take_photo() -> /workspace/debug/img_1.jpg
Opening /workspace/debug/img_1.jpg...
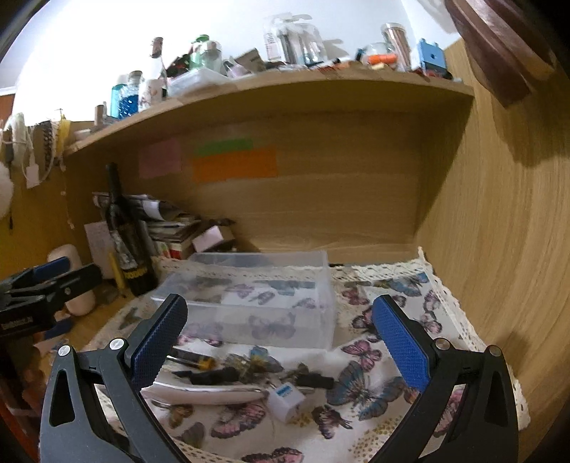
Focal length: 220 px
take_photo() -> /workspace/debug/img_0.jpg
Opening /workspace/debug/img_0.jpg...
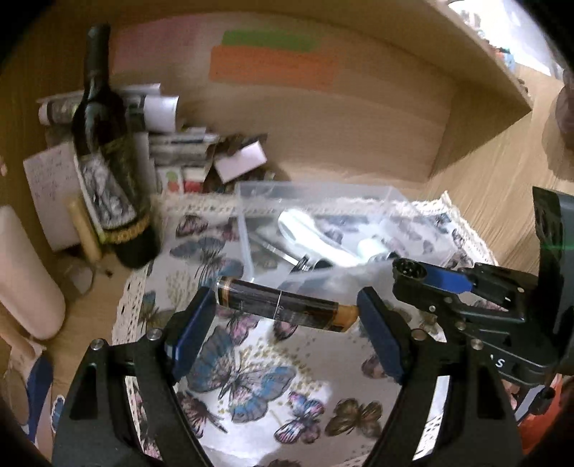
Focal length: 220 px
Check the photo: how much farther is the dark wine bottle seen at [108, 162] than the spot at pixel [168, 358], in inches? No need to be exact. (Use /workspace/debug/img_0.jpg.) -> Around 3 inches.
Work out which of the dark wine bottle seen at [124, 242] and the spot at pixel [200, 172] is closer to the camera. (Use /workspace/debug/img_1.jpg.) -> The dark wine bottle seen at [124, 242].
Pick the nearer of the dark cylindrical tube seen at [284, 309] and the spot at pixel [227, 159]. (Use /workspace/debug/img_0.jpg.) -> The dark cylindrical tube seen at [284, 309].
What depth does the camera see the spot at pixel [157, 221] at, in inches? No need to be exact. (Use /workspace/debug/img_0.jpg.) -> Around 11 inches.
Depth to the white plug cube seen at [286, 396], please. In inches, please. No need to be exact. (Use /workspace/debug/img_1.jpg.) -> Around 7 inches.
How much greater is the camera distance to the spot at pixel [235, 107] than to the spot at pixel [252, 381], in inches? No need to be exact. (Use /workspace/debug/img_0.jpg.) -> Around 6 inches.
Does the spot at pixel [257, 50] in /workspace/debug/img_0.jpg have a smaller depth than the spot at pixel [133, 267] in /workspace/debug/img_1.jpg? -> Yes.
